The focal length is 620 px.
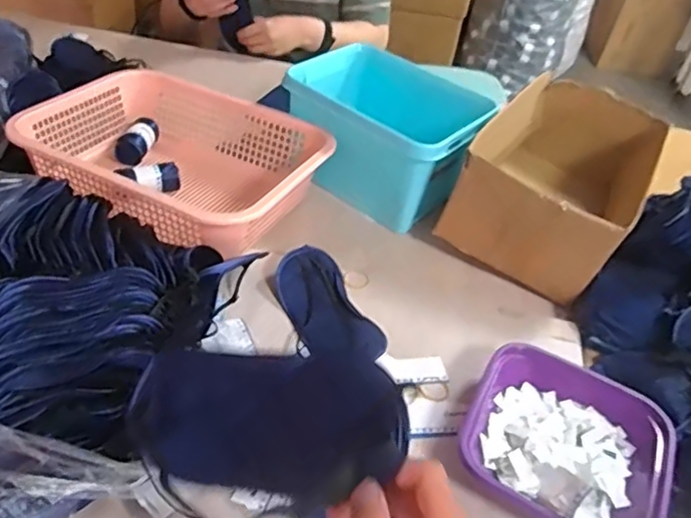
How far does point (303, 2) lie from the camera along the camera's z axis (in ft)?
4.760

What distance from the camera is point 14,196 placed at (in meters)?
0.697

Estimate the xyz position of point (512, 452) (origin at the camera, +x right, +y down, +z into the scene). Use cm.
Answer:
(16.2, 19.1, 64.6)

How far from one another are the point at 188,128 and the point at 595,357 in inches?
27.20

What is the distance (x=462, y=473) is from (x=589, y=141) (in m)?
0.641

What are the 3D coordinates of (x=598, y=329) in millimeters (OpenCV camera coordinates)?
(301, 84, 800)

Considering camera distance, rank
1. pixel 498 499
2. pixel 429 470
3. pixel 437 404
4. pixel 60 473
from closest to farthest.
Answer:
pixel 429 470, pixel 60 473, pixel 498 499, pixel 437 404

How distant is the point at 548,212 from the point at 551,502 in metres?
0.334

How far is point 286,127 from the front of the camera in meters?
0.949

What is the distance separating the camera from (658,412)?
2.243ft

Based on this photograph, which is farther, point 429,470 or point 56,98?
point 56,98

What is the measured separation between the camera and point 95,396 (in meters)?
0.514

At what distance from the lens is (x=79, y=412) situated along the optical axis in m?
0.506

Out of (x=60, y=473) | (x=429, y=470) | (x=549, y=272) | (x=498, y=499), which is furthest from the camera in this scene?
(x=549, y=272)

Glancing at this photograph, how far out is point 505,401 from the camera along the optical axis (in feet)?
2.258

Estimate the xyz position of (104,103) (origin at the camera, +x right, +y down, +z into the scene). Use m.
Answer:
(-0.379, -0.244, 0.939)

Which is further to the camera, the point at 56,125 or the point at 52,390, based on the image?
the point at 56,125

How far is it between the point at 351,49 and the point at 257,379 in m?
0.752

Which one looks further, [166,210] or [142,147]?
[142,147]

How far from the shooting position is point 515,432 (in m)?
0.663

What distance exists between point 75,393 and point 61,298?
12.1 centimetres

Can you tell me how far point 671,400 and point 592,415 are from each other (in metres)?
0.093

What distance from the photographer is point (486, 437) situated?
25.60 inches
